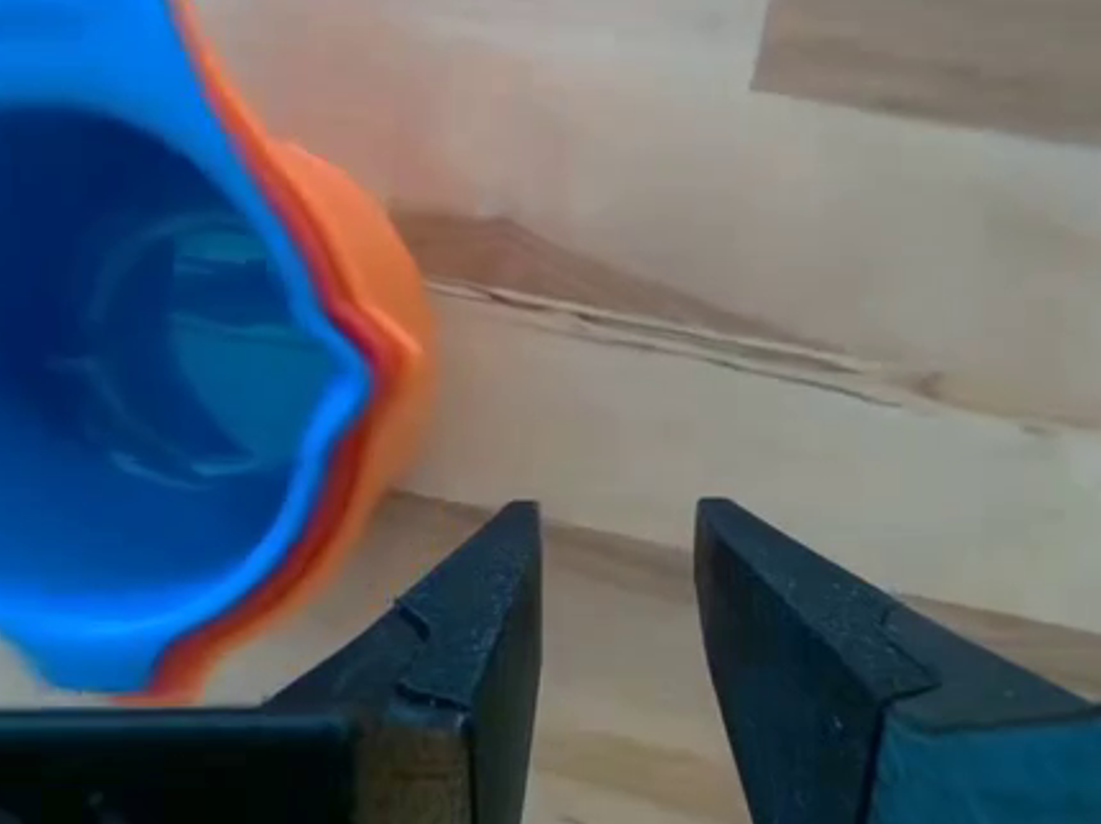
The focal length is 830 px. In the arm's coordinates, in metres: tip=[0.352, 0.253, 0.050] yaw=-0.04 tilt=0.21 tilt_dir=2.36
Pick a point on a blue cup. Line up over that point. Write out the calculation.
Blue cup: at (72, 364)
Spot straight below the gripper: (647, 425)
Offset right in the picture: about -0.107 m
Offset up in the picture: about 0.013 m
Picture right, in the arm's axes = (cos(yaw), sin(yaw)) = (cos(-0.04), sin(-0.04)) = (0.999, -0.040)
Picture up, in the arm's axes = (-sin(yaw), cos(yaw)) = (0.040, 0.999)
Move = offset right * picture right + offset up * picture up = -0.107 * (0.999, -0.040) + 0.013 * (0.040, 0.999) = (-0.106, 0.017) m
Goal = tip + move = (0.352, 0.253) + (-0.106, 0.017) = (0.246, 0.270) m
Distance to move = sqrt((-0.106)^2 + 0.017^2) = 0.107 m
Already lined up (within 0.02 m)? 0.107 >= 0.02, so no
